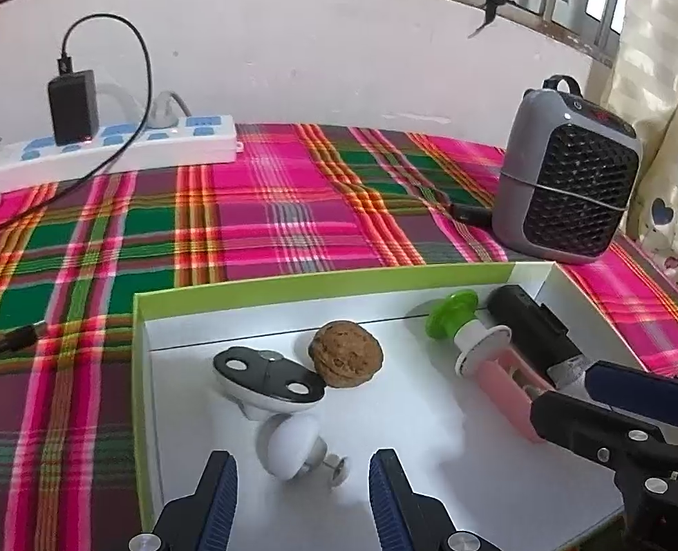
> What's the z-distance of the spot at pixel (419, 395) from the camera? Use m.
Close to 0.190 m.
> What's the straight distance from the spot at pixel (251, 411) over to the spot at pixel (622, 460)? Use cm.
14.0 cm
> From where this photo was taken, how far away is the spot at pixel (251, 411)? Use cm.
16.5 cm from the camera.
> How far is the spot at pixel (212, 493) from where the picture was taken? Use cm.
It's roughly 8.6 cm from the lens.
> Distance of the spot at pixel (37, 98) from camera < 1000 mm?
Yes.
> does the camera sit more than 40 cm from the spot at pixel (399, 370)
No.
